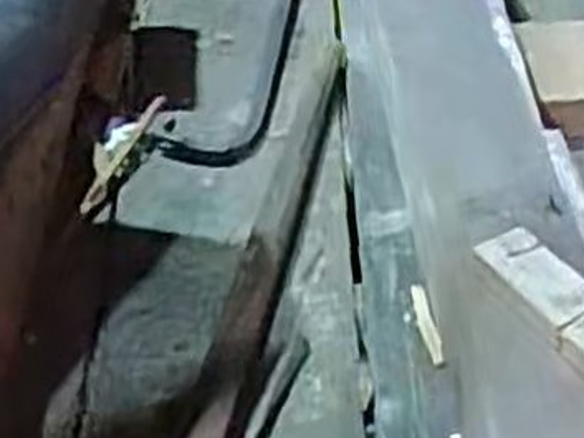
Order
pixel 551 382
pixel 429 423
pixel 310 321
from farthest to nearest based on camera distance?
1. pixel 310 321
2. pixel 429 423
3. pixel 551 382

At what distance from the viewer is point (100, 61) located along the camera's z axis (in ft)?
3.497

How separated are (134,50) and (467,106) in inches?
14.56

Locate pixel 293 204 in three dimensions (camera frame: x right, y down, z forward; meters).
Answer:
(0.002, -0.012, 0.968)

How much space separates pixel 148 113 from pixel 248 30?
202 millimetres

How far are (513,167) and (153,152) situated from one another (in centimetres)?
32.2

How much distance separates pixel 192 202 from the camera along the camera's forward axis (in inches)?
39.08

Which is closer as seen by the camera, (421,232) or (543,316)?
(543,316)

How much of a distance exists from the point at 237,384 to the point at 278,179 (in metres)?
0.184

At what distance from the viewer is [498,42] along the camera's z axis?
995 mm

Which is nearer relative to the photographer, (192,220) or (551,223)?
(551,223)

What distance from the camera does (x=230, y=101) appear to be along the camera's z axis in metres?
1.093

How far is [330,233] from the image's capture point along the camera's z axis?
0.949 m

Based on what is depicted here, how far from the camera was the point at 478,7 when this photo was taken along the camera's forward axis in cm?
101.0

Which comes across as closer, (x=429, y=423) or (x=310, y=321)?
(x=429, y=423)

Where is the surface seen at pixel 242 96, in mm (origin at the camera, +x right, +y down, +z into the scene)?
(-45, -112, 1092)

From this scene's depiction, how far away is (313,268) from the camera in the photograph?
3.012 ft

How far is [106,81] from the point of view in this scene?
1.078 meters

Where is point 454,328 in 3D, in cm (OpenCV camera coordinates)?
(11.6, 7.8, 85.1)

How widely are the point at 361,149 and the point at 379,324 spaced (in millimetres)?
184

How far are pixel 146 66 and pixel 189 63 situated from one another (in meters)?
0.041

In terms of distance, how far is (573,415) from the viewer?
0.695 meters

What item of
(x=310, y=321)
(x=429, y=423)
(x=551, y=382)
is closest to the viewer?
(x=551, y=382)
